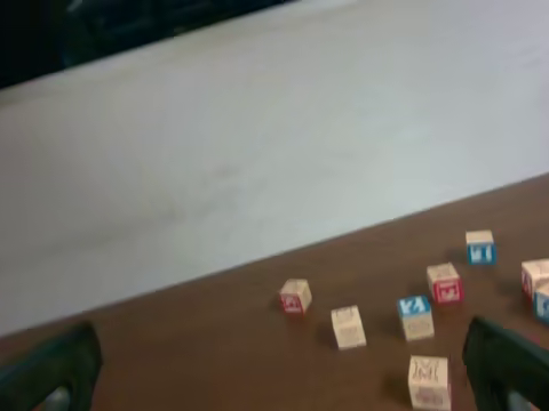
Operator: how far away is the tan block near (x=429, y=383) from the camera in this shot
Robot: Around 297 mm.
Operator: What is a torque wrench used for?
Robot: A torque wrench is used to tighten a bolt or nut to a set torque.
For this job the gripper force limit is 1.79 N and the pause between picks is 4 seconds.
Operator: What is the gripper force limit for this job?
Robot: The gripper force limit is 1.79 N.
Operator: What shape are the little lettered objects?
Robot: Small cubes
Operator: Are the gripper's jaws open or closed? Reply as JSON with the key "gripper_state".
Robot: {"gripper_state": "open"}
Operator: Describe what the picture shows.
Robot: Several small wooden letter blocks with pink or blue faces are scattered on a dark brown surface beside a large pale area, with dark gripper fingers at the lower edges.
